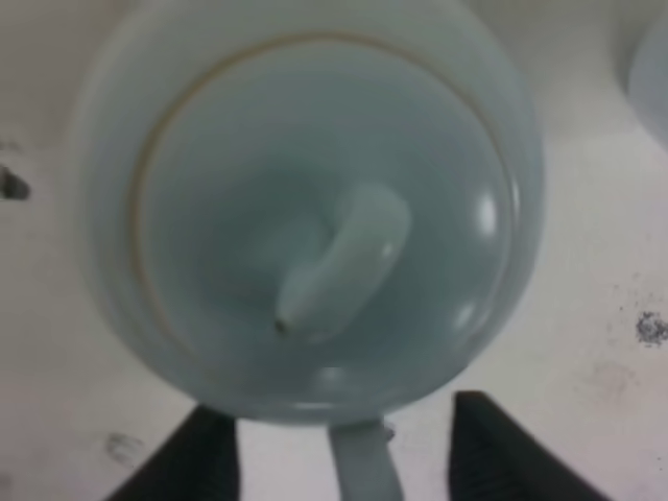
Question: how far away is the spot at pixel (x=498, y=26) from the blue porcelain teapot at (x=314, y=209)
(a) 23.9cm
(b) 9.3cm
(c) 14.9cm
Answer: b

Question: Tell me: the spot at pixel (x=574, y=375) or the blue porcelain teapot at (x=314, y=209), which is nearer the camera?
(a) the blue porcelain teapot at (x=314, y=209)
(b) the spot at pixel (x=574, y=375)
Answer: a

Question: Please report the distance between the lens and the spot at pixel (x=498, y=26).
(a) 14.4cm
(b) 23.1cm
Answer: a

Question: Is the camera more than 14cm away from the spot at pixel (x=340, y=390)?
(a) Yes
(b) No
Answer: b

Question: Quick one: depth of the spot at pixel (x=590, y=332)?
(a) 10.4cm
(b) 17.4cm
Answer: b

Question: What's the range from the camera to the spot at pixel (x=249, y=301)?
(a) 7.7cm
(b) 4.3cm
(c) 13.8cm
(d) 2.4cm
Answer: a

